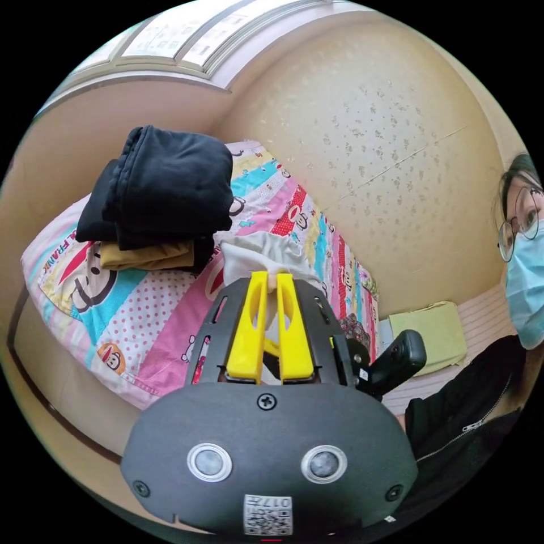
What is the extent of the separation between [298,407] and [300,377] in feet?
0.058

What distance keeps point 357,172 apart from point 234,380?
61.95 inches

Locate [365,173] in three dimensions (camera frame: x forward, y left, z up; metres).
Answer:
(1.057, -0.787, 0.896)

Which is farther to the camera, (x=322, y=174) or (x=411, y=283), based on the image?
(x=411, y=283)

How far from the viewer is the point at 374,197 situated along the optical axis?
46.24 inches

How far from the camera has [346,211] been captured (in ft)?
4.464

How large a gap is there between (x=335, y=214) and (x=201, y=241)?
1386 mm

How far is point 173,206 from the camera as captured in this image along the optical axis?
0.724 ft

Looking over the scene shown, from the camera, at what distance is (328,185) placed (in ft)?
4.077

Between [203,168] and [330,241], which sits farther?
[330,241]

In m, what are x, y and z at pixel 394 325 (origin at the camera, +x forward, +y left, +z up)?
(2.019, -1.902, -0.750)

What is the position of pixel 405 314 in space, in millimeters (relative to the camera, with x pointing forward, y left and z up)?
(2031, -2142, -592)

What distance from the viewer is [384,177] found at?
1.015 meters

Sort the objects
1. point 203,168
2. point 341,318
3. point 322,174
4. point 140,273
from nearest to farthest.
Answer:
point 203,168 < point 140,273 < point 341,318 < point 322,174

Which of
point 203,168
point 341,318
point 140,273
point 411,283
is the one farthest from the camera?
point 411,283

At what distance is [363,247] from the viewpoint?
1564mm

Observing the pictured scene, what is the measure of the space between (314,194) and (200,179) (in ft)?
4.430

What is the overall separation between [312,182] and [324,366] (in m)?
1.539

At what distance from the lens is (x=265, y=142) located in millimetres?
1099

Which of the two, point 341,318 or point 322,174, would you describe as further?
point 322,174

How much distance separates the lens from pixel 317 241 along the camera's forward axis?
1.091 metres

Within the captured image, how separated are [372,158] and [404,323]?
2344mm

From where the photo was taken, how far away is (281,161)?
47.12 inches
